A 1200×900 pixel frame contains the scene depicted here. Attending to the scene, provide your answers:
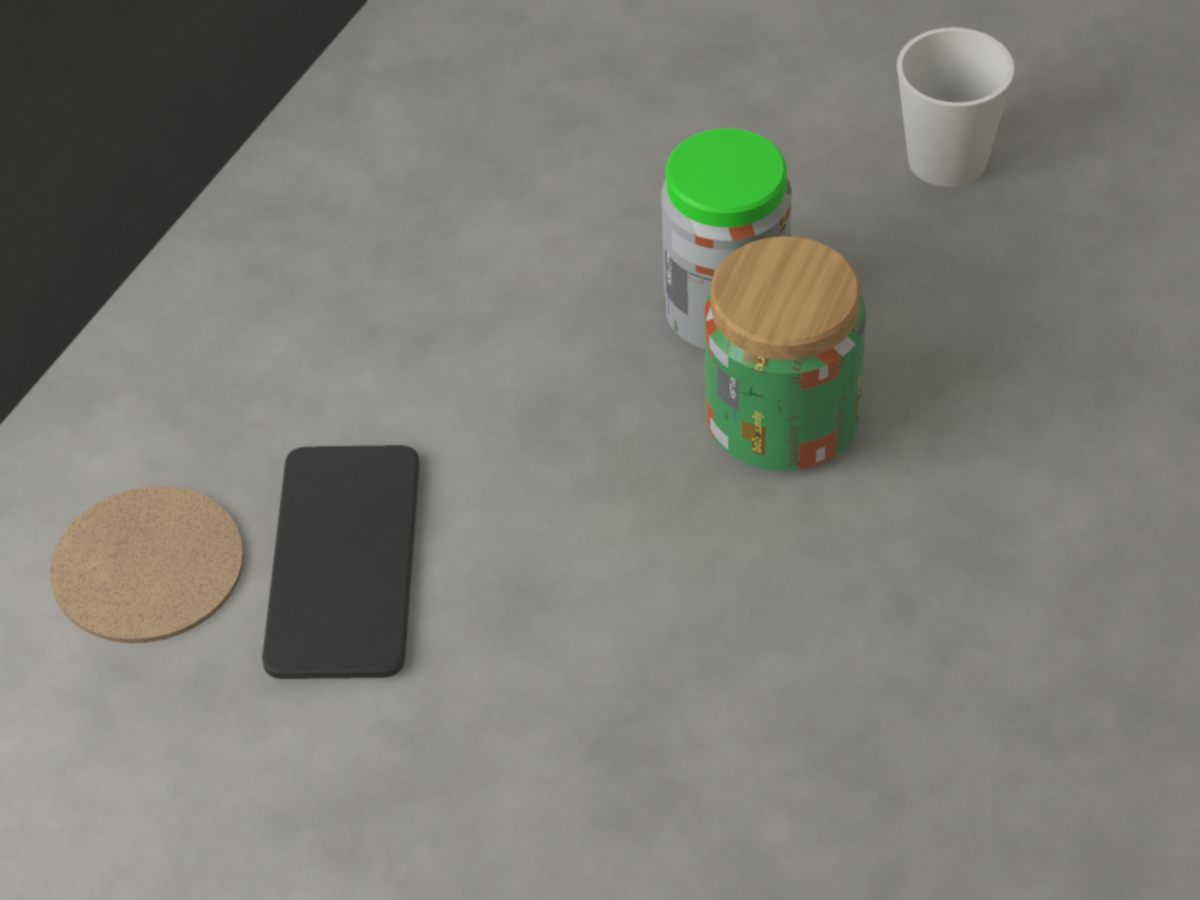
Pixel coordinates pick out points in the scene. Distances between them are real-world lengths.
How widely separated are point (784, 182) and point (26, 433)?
1.476ft

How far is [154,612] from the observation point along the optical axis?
1421 mm

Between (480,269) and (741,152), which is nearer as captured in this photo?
(741,152)

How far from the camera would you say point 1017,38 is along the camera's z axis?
169.2 cm

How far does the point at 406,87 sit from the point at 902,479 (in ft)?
1.435

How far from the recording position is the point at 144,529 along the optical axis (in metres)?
1.458

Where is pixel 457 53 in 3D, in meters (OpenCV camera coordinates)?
(-0.091, -0.253, 1.704)

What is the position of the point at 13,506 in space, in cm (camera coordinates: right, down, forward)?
(-32.4, 3.1, 147.7)

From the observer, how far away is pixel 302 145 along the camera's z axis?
1.655 meters

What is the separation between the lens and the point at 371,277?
62.18 inches

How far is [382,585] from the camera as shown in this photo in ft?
4.664

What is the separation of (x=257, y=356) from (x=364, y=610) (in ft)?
0.671

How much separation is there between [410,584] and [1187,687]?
410 mm

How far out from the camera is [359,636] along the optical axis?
1401 millimetres

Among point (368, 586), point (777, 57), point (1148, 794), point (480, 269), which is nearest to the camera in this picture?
point (1148, 794)

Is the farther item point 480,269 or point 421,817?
point 480,269

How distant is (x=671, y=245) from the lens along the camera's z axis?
4.860 ft
